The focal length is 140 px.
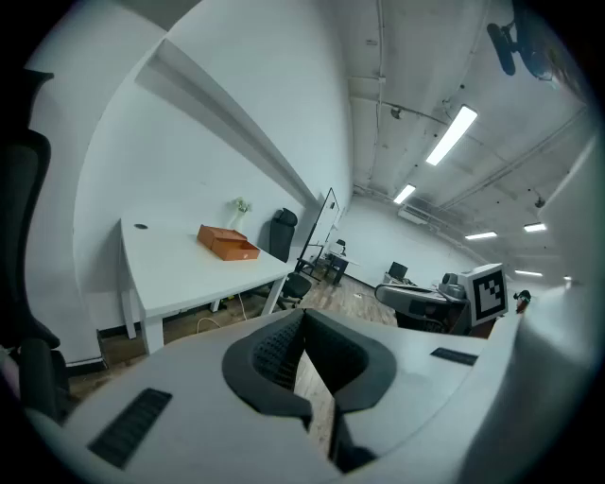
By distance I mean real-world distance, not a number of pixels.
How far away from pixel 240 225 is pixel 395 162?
433.9cm

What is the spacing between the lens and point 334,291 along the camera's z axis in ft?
12.16

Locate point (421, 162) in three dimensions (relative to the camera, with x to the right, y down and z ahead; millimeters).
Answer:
(3013, -2060, 2743)

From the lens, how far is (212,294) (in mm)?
399

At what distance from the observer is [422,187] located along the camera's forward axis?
3.73 metres

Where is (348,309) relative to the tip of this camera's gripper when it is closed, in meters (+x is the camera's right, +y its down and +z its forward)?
(1.030, 1.486, 2.908)

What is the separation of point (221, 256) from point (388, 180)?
5475mm

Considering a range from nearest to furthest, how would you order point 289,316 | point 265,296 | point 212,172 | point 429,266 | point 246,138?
point 289,316, point 212,172, point 246,138, point 265,296, point 429,266

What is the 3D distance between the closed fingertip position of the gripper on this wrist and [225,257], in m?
0.67

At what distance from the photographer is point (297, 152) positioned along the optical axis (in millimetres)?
1291

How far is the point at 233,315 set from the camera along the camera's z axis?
1.36 metres

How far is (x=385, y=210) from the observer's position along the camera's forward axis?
19.045 feet

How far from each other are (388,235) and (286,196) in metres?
5.62

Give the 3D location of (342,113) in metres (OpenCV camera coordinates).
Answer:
(0.638, -2.079, 1.797)

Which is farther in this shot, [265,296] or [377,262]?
[377,262]

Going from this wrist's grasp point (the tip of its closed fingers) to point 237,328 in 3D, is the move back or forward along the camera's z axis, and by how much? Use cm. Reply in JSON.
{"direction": "back", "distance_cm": 3.6}

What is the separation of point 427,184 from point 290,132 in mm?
4705

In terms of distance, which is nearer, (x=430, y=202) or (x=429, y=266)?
(x=430, y=202)

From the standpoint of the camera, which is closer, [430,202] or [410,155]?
[410,155]

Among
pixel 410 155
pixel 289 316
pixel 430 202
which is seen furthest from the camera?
pixel 430 202

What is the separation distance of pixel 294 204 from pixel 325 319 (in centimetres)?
210.1

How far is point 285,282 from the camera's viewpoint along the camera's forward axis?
159.7 cm

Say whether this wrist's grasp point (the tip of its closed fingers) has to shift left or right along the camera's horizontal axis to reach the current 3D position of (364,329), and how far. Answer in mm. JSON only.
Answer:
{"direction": "right", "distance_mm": 28}

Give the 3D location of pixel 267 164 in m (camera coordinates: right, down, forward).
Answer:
(-0.343, -0.752, 1.242)

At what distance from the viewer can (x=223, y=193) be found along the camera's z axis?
0.97m

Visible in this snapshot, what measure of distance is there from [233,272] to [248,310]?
1.25 meters

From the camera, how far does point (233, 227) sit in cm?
110.4
